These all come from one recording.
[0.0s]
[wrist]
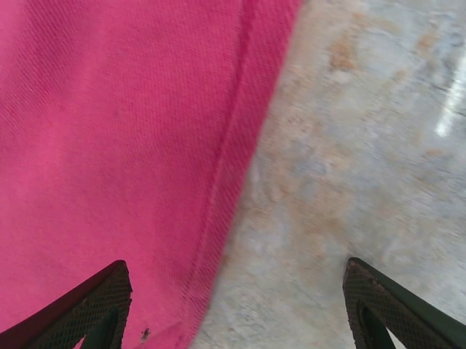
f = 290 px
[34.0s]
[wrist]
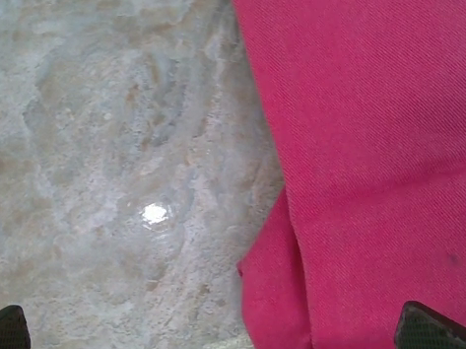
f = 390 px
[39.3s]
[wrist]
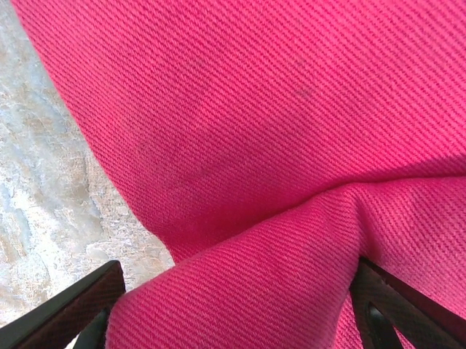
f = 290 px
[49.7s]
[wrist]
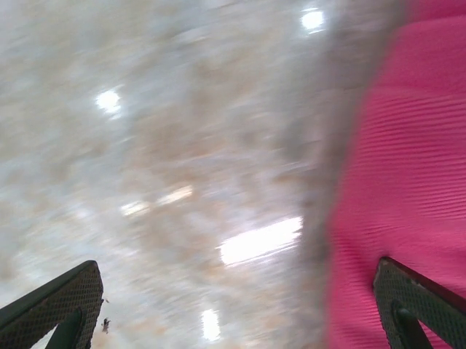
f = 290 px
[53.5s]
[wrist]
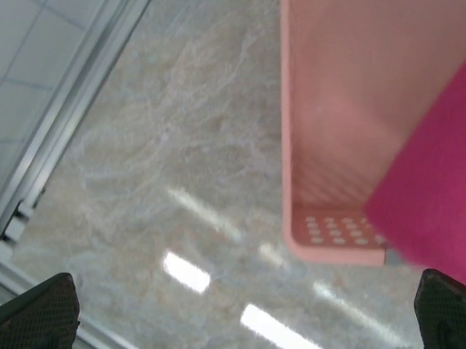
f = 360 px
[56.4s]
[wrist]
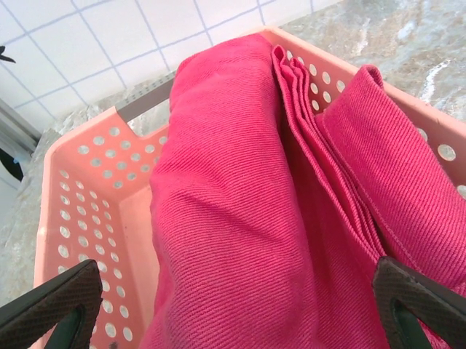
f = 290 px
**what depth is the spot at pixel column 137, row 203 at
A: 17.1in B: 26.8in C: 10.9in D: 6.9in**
C

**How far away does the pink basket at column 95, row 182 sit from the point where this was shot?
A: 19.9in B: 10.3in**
B

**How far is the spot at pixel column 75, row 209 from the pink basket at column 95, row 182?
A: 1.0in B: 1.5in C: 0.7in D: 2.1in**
D

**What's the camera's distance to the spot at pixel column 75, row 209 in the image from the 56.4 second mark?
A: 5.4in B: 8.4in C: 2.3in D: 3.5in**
B

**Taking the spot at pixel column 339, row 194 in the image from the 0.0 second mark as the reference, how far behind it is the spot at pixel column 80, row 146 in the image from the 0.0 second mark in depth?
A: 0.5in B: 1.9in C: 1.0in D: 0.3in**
C

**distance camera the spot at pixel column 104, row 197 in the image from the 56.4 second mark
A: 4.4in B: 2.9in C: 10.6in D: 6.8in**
C

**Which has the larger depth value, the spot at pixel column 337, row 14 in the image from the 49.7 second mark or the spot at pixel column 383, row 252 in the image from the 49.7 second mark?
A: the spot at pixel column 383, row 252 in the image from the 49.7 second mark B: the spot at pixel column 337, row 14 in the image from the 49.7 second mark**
A

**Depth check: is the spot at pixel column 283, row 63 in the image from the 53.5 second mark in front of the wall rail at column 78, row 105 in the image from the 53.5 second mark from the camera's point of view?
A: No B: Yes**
B

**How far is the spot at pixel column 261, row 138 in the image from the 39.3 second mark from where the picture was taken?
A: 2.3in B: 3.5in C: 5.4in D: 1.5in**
B

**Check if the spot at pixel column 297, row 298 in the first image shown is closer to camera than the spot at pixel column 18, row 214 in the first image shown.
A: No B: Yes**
B

